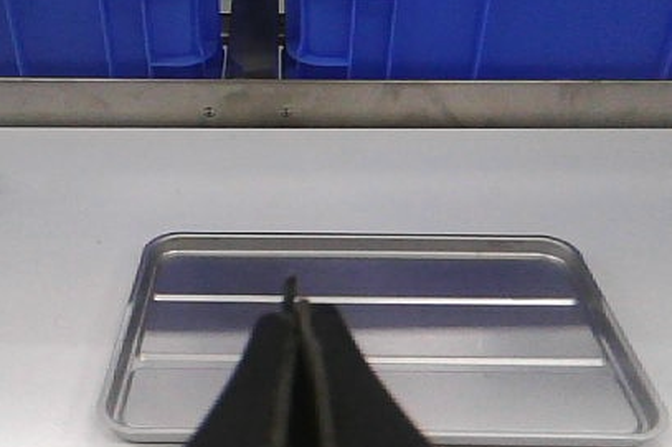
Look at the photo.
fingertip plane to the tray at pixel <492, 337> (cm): 23.1
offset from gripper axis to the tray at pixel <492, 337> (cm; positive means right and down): [9.7, 14.8]
